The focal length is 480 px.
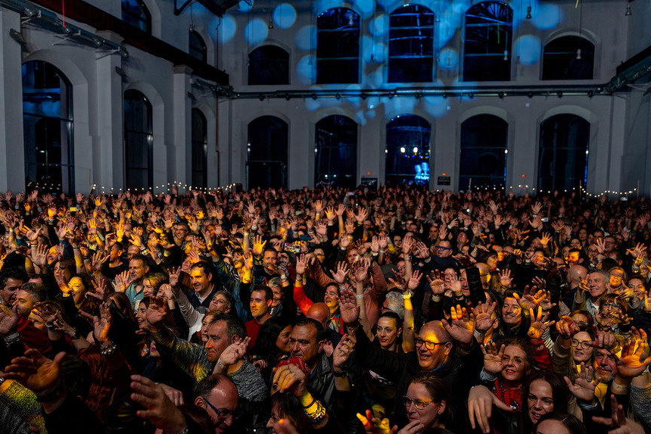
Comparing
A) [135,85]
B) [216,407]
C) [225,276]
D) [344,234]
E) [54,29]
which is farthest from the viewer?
[135,85]

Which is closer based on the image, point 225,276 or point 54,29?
point 225,276

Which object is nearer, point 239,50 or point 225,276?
point 225,276

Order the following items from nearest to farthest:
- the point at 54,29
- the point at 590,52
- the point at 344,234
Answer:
the point at 344,234
the point at 54,29
the point at 590,52

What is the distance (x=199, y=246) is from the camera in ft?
23.6

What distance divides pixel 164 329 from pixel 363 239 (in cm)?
490

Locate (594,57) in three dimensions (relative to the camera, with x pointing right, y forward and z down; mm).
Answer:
(12391, 21754, -7315)

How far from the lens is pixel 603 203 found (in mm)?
14898

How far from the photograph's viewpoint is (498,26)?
22.3 m

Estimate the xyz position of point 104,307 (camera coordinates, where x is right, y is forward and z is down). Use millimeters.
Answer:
(-1755, 3886, 721)

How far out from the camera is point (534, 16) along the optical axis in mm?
21896

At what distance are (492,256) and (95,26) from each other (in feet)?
49.0

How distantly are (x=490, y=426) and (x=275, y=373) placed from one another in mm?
1362

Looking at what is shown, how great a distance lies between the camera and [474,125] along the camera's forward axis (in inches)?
953

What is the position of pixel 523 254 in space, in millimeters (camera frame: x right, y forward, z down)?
(2882, 6922, 551)

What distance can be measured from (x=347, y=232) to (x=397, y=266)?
2.50m

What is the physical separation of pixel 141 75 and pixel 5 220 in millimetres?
11360

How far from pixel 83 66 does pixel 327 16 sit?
1311 centimetres

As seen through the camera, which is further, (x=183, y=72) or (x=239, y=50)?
(x=239, y=50)

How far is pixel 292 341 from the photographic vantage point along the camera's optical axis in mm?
3614

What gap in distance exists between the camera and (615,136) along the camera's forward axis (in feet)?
70.2

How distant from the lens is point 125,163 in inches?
708

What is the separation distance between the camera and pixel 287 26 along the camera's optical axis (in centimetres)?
2503
